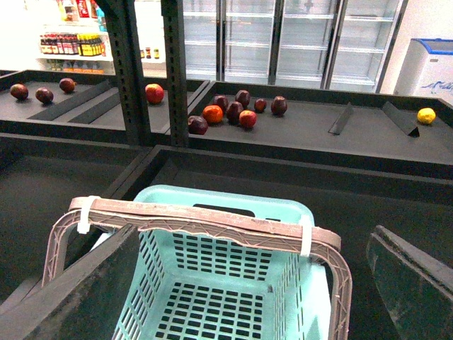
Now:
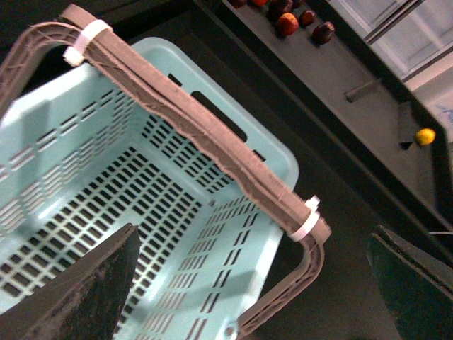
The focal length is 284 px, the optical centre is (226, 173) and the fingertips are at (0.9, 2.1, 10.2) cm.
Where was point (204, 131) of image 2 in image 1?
[187, 219]
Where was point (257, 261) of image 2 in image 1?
[314, 304]
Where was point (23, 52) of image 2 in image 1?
[54, 246]
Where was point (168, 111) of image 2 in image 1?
[156, 222]
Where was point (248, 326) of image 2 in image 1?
out of view
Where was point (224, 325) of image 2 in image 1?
out of view
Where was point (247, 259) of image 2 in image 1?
[309, 310]
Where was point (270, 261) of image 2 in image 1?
[326, 296]
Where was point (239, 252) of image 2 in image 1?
[302, 310]
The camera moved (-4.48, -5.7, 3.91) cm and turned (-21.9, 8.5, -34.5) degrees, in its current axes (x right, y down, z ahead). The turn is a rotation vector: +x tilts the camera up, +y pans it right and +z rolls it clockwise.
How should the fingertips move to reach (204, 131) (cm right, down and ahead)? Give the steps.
In image 1: (187, 219)
Lens distortion: small
Without the rotation = (187, 219) rotated by (21.9, -8.5, 34.5) degrees = (156, 69)
Parallax in y = 69 - 131 = -62 px
Pixels from centre = 69 - 173 = -104 px
Depth = (focal length * move down - pixels from centre * move ahead) / parallax = (284 * (-5.7) - (-104) * 3.91) / (-62) = (-1618.8 - (-406.64)) / (-62) = -1212.16 / (-62) = 19.6 cm
Right of the camera = (x - centre x) * depth / focal length = (204 - 226) * 19.6 / 284 = -1.5 cm
Down from the camera = (y - centre y) * depth / focal length = (131 - 173) * 19.6 / 284 = -2.9 cm
From the fingertips = (right, down, depth) - fingertips = (-1.5, -2.9, 19.6) - (0.9, 2.1, 10.2) = (-2.4, -5.0, 9.4) cm
Between the fingers? no
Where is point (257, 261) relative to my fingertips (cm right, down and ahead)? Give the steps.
In image 1: (314, 304)
Lens distortion: small
Without the rotation = (314, 304) rotated by (21.9, -8.5, 34.5) degrees = (216, 203)
Parallax in y = 203 - 261 = -58 px
Pixels from centre = 203 - 173 = 30 px
Depth = (focal length * move down - pixels from centre * move ahead) / parallax = (284 * (-5.7) - 30 * 3.91) / (-58) = (-1618.8 - 117.3) / (-58) = -1736.1 / (-58) = 29.9 cm
Right of the camera = (x - centre x) * depth / focal length = (257 - 226) * 29.9 / 284 = 3.3 cm
Down from the camera = (y - centre y) * depth / focal length = (261 - 173) * 29.9 / 284 = 9.3 cm
From the fingertips = (right, down, depth) - fingertips = (3.3, 9.3, 29.9) - (0.9, 2.1, 10.2) = (2.4, 7.2, 19.7) cm
Between the fingers? no
